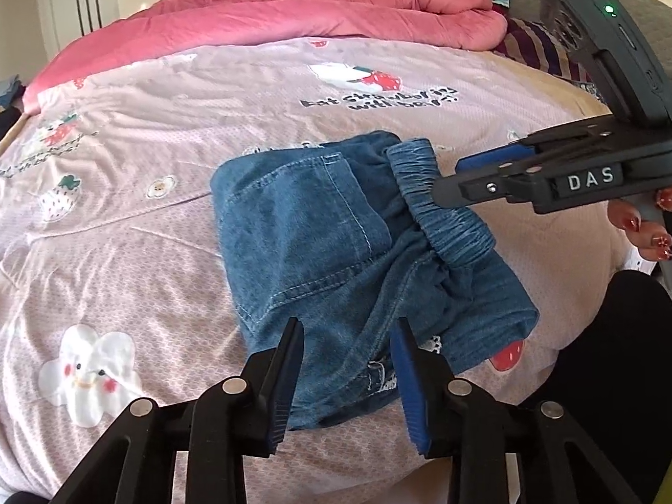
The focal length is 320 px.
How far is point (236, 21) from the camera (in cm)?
57.3
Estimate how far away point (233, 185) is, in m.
0.205
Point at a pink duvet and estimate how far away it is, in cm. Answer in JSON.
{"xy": [295, 13], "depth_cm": 60.2}
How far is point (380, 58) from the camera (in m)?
0.555
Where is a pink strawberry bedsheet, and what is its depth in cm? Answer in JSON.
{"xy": [116, 233], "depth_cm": 23.1}
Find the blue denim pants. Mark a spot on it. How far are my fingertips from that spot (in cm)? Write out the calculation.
Where the fingertips would meet: pixel (344, 334), depth ≈ 13.1 cm
Blue denim pants: pixel (346, 254), depth ≈ 16.2 cm
Ahead = object depth − fingertip depth = 16.2 − 13.1 = 3.1 cm
Right of the fingertips ≈ 0.1 cm
Down from the fingertips ≈ -3.4 cm
Distance = √(ahead² + right² + down²) = √(3.1² + 0.1² + (-3.4)²) = 4.6 cm
